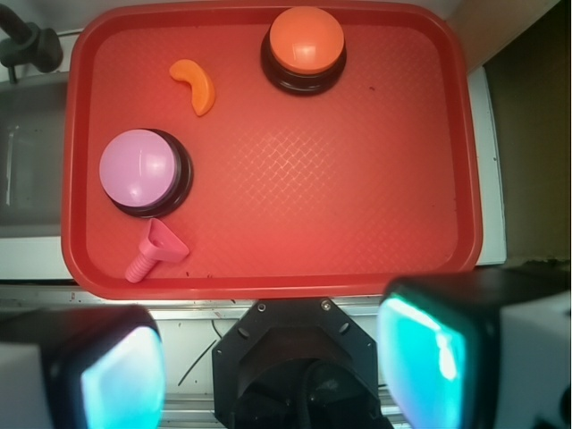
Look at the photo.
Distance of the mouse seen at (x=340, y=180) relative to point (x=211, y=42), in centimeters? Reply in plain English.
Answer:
I don't see a mouse.
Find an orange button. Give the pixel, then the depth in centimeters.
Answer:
(x=307, y=40), 26.4 cm
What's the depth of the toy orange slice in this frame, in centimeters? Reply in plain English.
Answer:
The depth is 28.2 cm.
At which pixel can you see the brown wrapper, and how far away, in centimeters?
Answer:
I don't see the brown wrapper anywhere in the frame.
